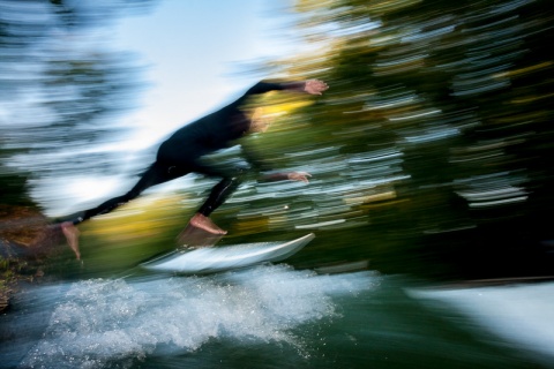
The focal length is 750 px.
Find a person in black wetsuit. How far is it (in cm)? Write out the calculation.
Position in the image: (192, 160)
Edge pixels: (67, 241), (323, 82)
Size in pixels = sqrt((323 - 67)^2 + (241 - 82)^2) = 301 px
Actual size: about 193.8 cm
Distance = focal length * actual size / size in pixels = 750 * 193.8 / 301 = 482.9 cm
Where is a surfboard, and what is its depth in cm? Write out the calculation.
Position in the image: (226, 256)
Edge pixels: (141, 265), (314, 235)
Size in pixels = sqrt((314 - 141)^2 + (265 - 235)^2) = 176 px
Actual size: about 106.9 cm
Distance = focal length * actual size / size in pixels = 750 * 106.9 / 176 = 455.5 cm
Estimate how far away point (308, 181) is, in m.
4.991
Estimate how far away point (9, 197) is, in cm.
553.2
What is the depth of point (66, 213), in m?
4.994
